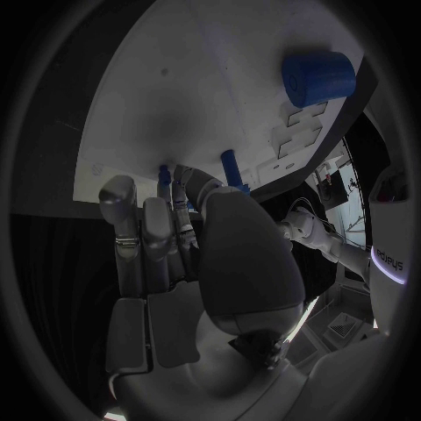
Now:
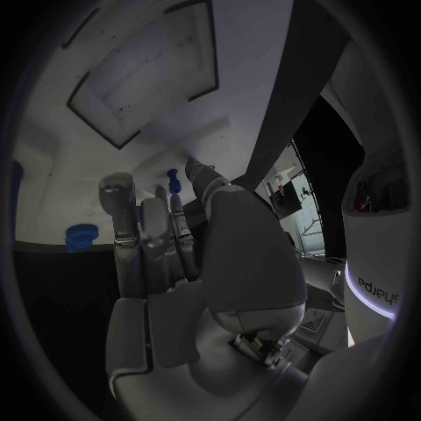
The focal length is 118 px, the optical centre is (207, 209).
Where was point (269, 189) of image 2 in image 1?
[317, 176]
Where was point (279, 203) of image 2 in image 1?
[326, 192]
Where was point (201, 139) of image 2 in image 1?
[295, 153]
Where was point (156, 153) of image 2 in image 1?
[276, 157]
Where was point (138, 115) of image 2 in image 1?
[289, 149]
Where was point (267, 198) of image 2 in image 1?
[315, 186]
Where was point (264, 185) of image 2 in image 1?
[312, 173]
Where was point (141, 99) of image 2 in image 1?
[293, 145]
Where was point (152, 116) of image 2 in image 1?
[291, 149]
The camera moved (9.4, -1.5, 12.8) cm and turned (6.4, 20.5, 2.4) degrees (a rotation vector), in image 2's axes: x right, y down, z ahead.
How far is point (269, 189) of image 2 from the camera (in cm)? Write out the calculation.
Same point in image 1: (317, 176)
Lens distortion: too large to triangulate
Estimated depth ≈ 156.3 cm
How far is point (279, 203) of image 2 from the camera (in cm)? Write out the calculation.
Same point in image 1: (326, 192)
Lens distortion: too large to triangulate
Estimated depth ≈ 158.8 cm
